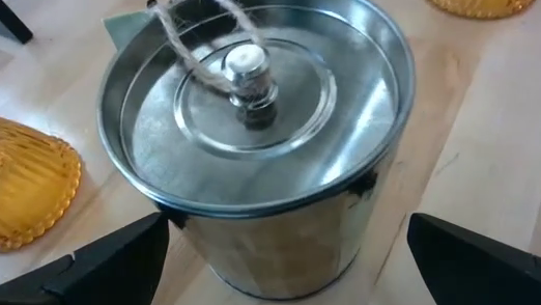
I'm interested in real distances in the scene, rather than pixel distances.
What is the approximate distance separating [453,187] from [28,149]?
8.06 inches

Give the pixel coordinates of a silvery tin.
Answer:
(257,155)

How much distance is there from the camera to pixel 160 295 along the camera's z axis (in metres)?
0.140

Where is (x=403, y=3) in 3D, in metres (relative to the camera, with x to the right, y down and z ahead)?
(0.089, -0.099, 0.231)

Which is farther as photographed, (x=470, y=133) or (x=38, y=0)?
(x=38, y=0)

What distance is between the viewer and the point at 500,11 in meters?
0.215

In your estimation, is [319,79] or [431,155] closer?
[319,79]

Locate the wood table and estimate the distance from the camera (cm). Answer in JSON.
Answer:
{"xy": [506, 165], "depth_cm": 16.3}

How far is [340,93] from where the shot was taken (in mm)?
89

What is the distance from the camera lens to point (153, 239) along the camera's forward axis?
0.303ft

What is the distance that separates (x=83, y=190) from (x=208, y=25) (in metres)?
0.116

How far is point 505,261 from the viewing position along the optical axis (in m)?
0.072

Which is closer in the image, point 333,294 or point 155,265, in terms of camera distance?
point 155,265

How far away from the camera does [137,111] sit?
0.304 ft

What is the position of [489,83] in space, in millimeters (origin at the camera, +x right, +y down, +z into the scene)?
(121, -38, 190)

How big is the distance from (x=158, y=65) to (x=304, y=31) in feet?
0.146

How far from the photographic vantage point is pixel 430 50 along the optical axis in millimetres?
206

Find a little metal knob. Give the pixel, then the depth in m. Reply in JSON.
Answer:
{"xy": [247, 72], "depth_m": 0.081}

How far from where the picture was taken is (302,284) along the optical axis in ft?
0.392

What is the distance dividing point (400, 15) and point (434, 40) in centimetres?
3.0
